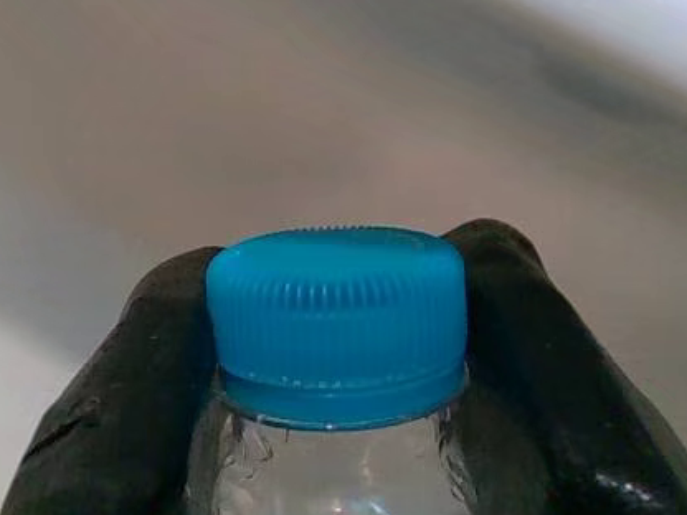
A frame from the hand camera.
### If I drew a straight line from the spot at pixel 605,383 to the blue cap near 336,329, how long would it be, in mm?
Approximately 26 mm

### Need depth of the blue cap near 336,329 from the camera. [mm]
Approximately 71 mm

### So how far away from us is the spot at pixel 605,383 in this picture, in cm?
Approximately 6.7 cm

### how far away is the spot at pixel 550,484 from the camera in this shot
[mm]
Approximately 63 mm

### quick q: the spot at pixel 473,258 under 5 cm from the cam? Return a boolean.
False

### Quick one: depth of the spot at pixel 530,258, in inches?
Approximately 3.3 in

